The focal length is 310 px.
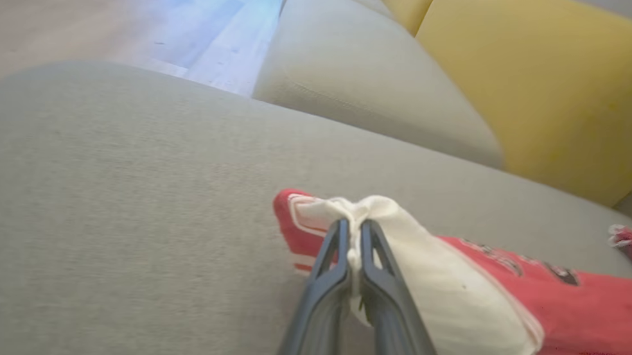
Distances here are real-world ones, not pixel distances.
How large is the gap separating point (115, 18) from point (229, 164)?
1447mm

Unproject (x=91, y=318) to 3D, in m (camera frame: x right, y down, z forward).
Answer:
(-0.110, 0.069, 0.158)

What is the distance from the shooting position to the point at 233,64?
1.40 m

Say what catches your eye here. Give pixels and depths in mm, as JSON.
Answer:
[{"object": "garment", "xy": [585, 304], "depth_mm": 181}, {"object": "beige seat", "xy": [359, 65], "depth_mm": 676}, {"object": "yellow backrest", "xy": [553, 73], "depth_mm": 658}]

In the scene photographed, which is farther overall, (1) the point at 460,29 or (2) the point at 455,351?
(1) the point at 460,29

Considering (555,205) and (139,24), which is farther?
(139,24)

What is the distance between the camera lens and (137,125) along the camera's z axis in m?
0.29

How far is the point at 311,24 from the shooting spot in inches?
32.87

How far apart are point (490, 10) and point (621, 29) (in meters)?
0.48

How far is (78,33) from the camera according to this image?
46.45 inches

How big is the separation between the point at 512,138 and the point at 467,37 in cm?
50.9

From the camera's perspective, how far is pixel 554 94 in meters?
0.64

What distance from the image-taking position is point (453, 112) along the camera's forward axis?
0.69 metres

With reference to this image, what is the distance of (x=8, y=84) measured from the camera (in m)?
0.29

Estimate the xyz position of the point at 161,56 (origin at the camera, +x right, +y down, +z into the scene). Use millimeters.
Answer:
(-562, -445, 1245)

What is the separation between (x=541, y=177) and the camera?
65.4 cm

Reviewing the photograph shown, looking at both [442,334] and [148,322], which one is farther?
[148,322]

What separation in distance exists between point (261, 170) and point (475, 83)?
887mm
